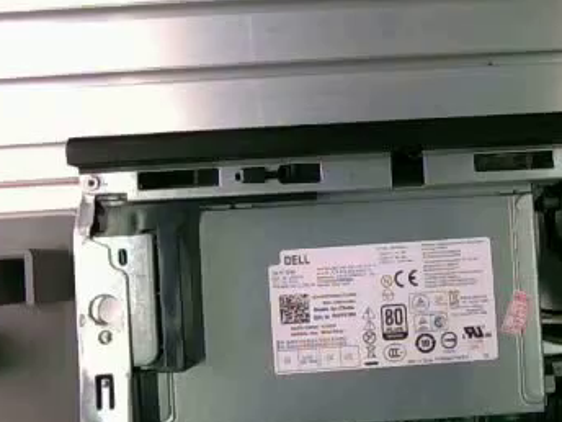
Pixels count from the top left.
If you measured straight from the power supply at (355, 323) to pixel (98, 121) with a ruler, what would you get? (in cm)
24.2 cm
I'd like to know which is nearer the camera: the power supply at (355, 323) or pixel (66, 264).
the power supply at (355, 323)
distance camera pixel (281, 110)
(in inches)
15.3 in
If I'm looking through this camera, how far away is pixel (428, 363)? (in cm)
21.7 cm
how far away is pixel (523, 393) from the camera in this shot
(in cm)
21.3 cm
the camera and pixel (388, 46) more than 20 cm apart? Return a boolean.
true
